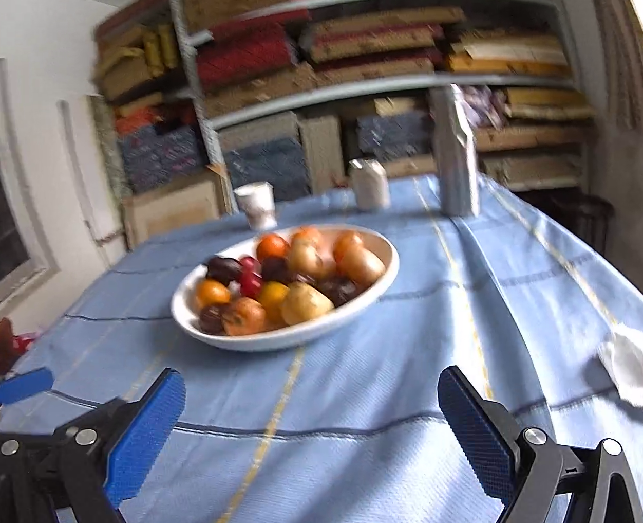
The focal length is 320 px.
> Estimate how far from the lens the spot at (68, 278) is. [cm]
115.2 cm
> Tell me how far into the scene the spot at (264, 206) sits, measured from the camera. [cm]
61.9 cm
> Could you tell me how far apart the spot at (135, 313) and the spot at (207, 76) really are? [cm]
121.3 cm
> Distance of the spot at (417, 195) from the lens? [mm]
627 mm
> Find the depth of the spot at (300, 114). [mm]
1427 mm
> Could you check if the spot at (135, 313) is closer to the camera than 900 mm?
Yes
